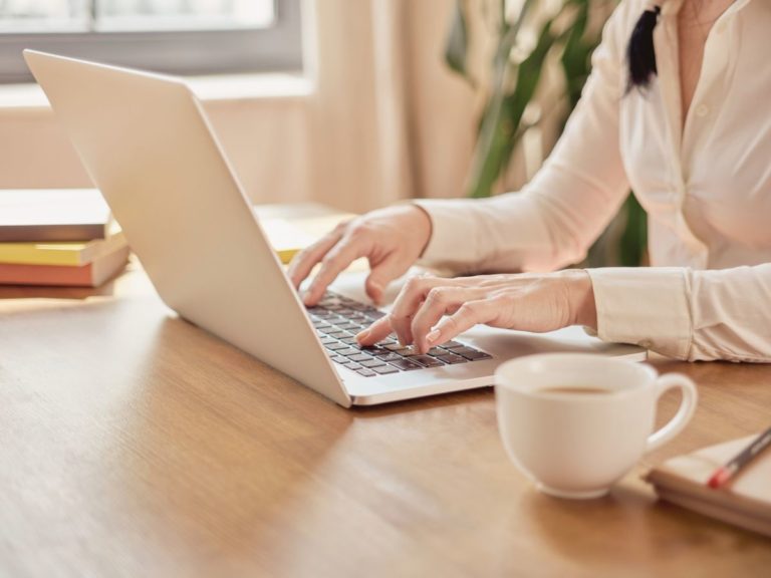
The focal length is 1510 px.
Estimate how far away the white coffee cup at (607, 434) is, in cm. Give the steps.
Opposite edges: (495, 407), (696, 407)
Physical size ~ 10.9 cm
Size in the image = 696 - 495 = 201 px
Distance = focal length * physical size / size in the image = 1510 * 10.9 / 201 = 81.9 cm
